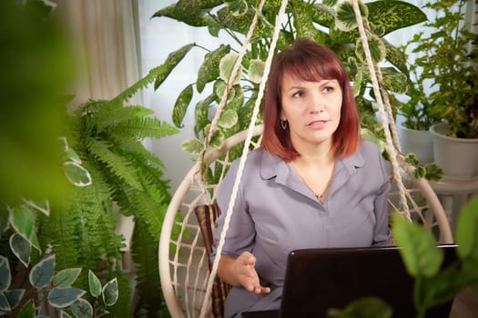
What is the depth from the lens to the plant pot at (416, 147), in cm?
244.3
